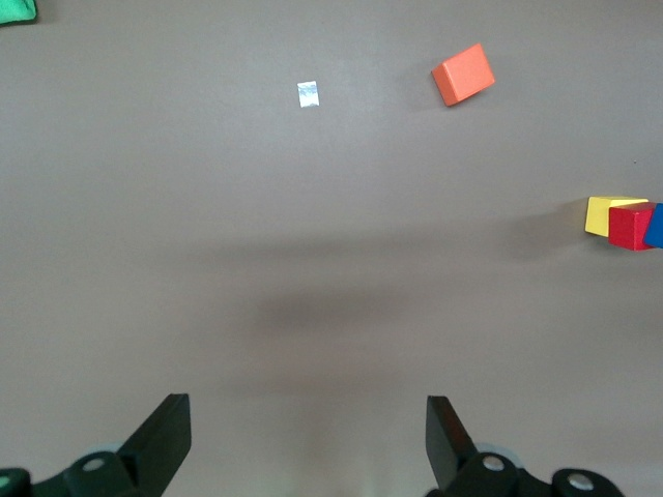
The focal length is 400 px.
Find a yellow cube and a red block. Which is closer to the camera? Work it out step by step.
Yellow cube: at (599, 206), depth ~ 53.8 cm
Red block: at (629, 220), depth ~ 48.2 cm
Depths: 48.2 < 53.8
Closer to the camera: red block
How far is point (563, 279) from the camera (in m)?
0.58
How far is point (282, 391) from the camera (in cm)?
61.3
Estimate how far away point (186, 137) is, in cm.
52.6
